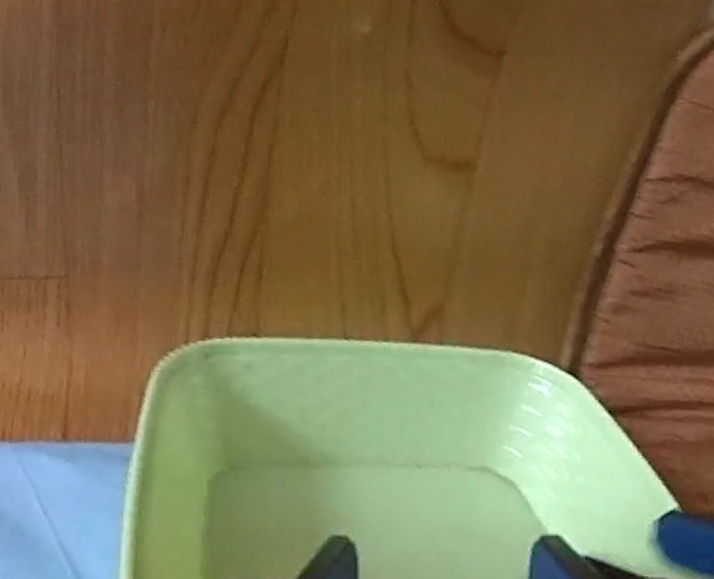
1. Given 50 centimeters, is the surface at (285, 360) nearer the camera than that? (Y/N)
Y
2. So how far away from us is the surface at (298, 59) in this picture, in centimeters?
26 centimeters, roughly.
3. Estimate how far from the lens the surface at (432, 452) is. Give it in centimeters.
It's 29 centimeters away.
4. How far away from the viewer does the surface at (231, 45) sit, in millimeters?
Its depth is about 255 millimeters.
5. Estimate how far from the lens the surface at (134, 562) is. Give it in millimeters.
It's roughly 163 millimeters from the lens.
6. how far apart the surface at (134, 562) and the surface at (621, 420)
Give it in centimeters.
Close to 25 centimeters.
